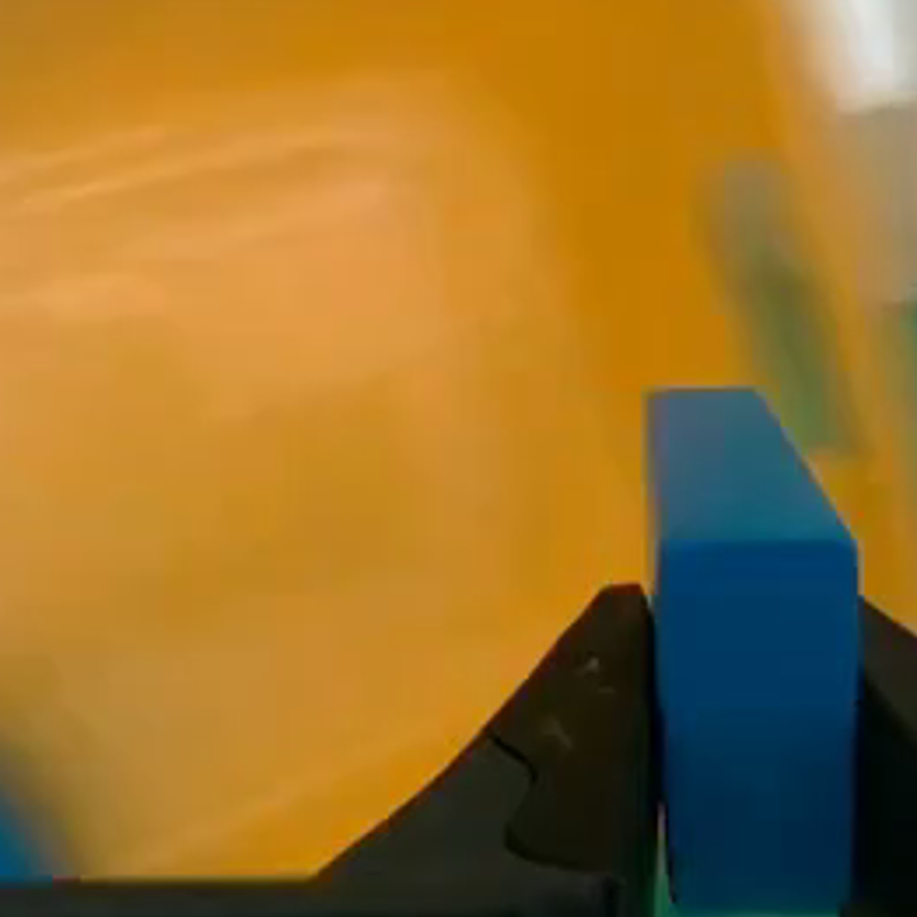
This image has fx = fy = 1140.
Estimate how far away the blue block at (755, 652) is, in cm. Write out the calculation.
Real size: about 1.5 cm
Endpoints: (657, 655), (863, 649)
Size in the image = sqrt((863 - 657)^2 + (655 - 649)^2) = 206 px
Depth = focal length * real size / size in the image = 1140 * 1.5 / 206 = 8.3 cm
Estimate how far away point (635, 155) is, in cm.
18.1
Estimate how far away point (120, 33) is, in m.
0.151
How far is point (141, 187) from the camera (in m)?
0.184
